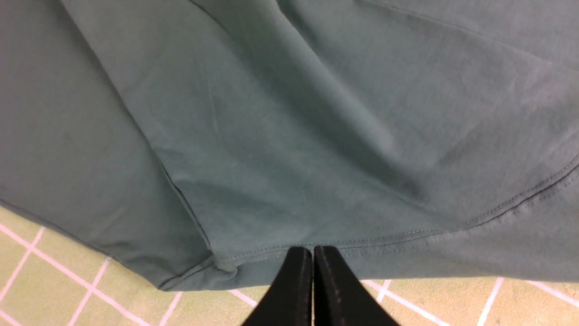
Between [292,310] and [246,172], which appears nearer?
[292,310]

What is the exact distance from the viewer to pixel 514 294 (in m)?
0.20

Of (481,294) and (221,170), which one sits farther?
(221,170)

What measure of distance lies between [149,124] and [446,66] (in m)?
0.18

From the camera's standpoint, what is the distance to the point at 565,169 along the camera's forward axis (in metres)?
0.21

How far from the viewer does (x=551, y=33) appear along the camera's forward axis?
0.758 ft

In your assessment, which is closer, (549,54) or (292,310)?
(292,310)

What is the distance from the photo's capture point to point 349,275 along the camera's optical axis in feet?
0.31

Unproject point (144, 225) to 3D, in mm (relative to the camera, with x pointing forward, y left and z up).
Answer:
(242, 90, -32)

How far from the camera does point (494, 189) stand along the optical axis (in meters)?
0.22

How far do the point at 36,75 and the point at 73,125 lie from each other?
0.162 ft

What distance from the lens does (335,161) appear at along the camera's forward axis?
0.763 feet

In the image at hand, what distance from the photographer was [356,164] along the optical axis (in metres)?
0.23

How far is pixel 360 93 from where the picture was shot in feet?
0.79

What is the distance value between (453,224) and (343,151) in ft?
0.23

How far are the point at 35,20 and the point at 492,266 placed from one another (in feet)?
1.09

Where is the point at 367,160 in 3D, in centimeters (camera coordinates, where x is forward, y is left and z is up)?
(23.0, -3.9, 0.6)

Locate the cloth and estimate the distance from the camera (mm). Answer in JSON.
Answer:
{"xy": [289, 113], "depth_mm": 243}
